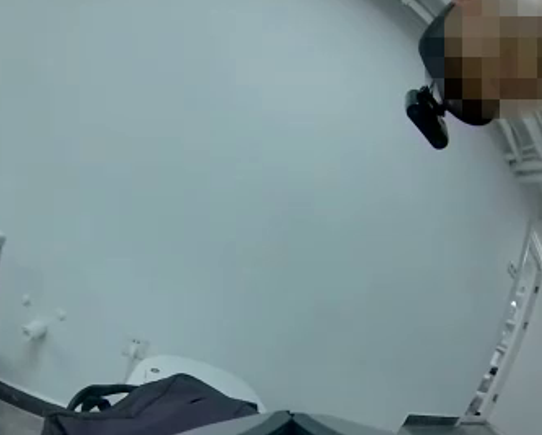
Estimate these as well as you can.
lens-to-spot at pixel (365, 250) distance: 40.1 inches
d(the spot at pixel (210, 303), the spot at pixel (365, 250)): 26.7 inches
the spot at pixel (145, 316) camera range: 28.7 inches
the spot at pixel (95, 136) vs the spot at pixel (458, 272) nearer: the spot at pixel (95, 136)
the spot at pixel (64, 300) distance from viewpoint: 25.6 inches
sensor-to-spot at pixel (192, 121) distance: 32.8 inches
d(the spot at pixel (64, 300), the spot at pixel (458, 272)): 76.7 inches
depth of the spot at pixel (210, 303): 31.4 inches
